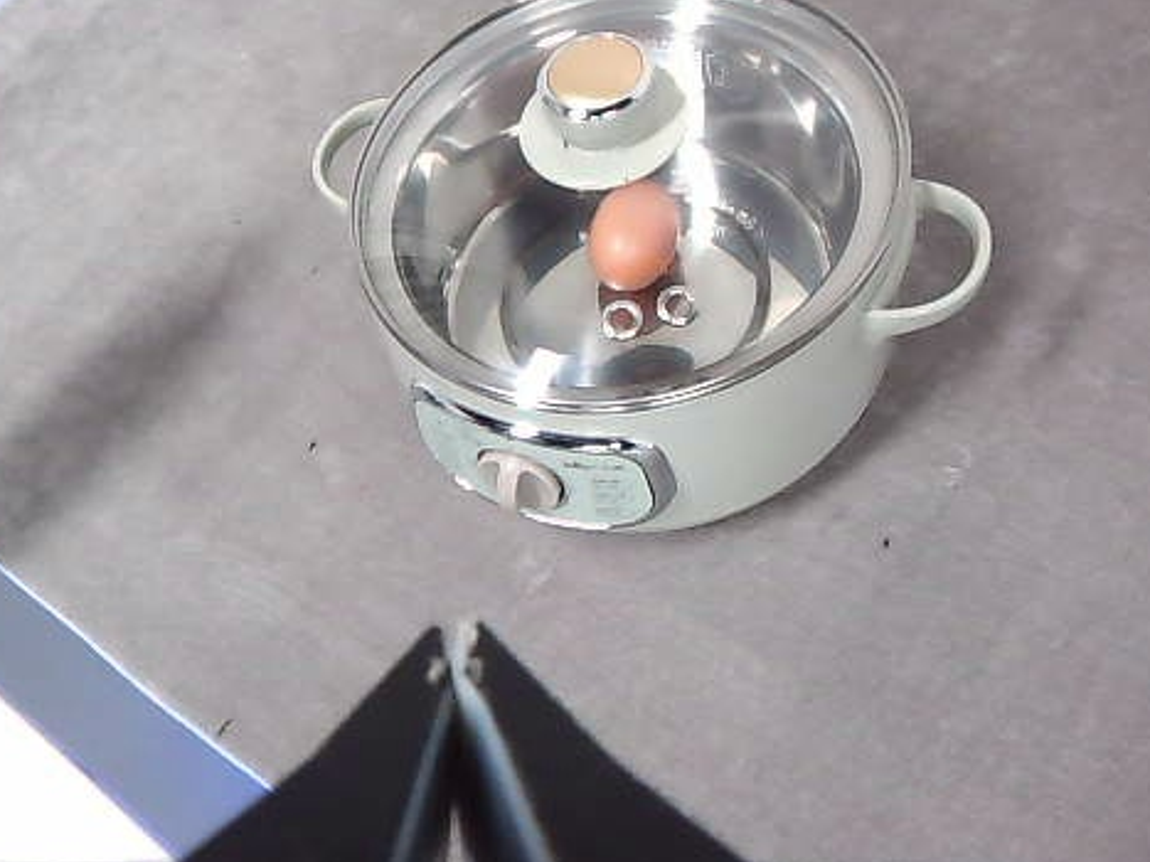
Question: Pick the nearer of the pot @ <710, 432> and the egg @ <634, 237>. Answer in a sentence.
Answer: The nearer one is the pot.

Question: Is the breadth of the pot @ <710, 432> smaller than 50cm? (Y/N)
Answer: Y.

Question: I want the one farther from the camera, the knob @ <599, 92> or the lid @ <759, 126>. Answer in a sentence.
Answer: The lid is further away.

